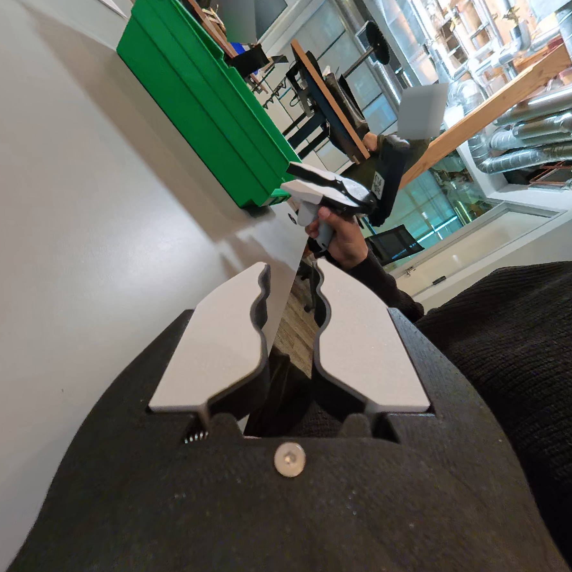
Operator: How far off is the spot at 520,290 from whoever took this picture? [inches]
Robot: 12 inches
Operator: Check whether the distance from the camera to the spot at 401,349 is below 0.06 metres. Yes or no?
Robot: no
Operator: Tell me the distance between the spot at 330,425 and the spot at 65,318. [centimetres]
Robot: 23 centimetres
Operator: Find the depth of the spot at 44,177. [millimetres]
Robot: 166 millimetres
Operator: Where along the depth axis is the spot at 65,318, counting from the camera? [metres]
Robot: 0.13 metres
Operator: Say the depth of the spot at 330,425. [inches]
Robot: 10 inches
